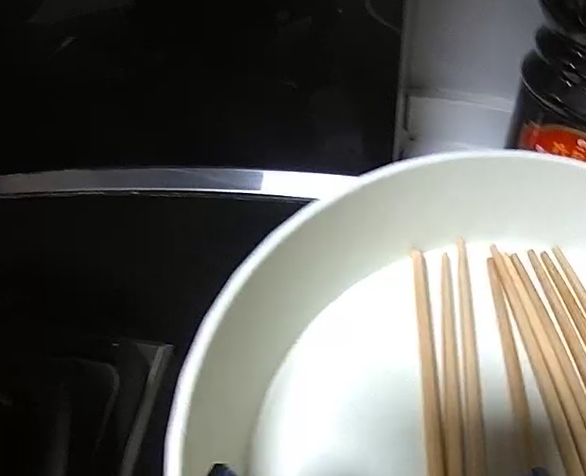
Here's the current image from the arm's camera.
Does the point at (529, 184) or the point at (195, 244) sit farther from the camera? Tell me briefly.
=> Probably the point at (195, 244).
i need the depth for the point at (145, 105)
[centimetres] Answer in a sentence.
=> The camera is 32.4 cm from the point at (145, 105).
In this picture, how far from the camera is the point at (456, 402)? [centimetres] Answer in a sentence.
=> That's 18.9 cm.
distance camera the point at (434, 205)
[centimetres] Answer in a sentence.
=> I'd estimate 23.1 cm.
